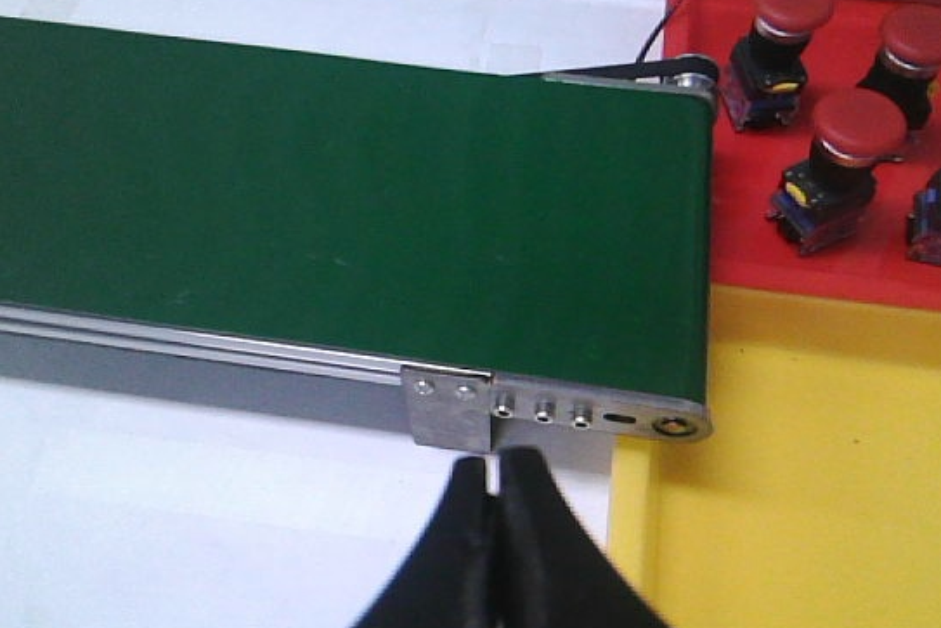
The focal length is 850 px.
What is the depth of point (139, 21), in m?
0.507
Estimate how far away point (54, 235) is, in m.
0.341
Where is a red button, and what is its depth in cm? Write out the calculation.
Position in the image: (794, 2)
Edge pixels: (754, 3), (832, 3)
Span in pixels = 832 − 754 = 78 px
True span ≈ 3.6 cm
Distance from the camera = focal length × true span ÷ span in pixels = 850 × 3.6 ÷ 78 = 39.2 cm
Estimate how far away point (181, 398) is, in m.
0.381
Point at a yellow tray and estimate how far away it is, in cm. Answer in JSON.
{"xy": [848, 549], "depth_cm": 34.3}
